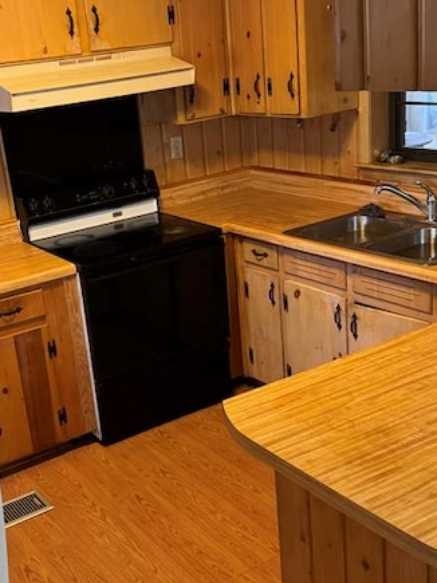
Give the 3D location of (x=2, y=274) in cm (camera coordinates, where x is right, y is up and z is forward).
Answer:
(-94, 8, 336)

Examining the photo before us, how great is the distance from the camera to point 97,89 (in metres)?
3.51

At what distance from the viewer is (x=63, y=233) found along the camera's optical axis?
3897 millimetres

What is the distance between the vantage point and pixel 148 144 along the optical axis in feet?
13.7

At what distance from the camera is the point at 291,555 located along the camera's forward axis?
2.14 m

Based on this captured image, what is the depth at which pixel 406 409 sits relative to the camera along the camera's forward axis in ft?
6.08

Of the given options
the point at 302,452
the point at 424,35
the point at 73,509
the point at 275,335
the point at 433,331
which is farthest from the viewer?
the point at 275,335

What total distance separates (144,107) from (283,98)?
74 cm

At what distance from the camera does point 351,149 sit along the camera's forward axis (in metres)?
4.00

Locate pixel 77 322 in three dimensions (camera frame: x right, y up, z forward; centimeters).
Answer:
(-64, -14, 350)

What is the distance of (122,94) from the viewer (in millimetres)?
3572

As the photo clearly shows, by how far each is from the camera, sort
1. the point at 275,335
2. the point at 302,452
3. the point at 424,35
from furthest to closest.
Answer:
the point at 275,335 → the point at 302,452 → the point at 424,35

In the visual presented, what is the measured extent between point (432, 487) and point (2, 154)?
2.81m

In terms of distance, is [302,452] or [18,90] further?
[18,90]

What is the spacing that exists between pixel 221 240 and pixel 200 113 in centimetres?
72

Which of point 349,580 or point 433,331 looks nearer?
point 349,580

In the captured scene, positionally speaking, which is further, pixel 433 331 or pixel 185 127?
pixel 185 127

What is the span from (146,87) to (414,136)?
1309mm

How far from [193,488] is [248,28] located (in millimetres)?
2236

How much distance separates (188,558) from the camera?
9.39 ft

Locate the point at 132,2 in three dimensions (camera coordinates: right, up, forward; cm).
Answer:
(-41, 134, 370)

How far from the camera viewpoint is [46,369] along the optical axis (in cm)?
346

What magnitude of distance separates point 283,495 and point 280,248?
1770 mm
